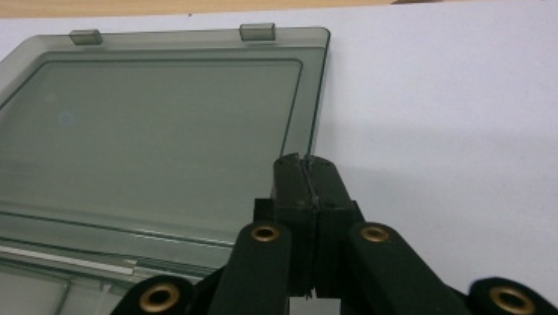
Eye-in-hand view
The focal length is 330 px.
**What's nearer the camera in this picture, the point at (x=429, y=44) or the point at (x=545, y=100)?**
The point at (x=545, y=100).

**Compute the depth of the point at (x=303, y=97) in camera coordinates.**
0.166 m.

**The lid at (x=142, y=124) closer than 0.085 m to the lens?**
Nope.

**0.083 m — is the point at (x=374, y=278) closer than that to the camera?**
Yep.

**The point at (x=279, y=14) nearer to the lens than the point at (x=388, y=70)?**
Nope.

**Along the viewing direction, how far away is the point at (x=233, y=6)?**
0.247 m.

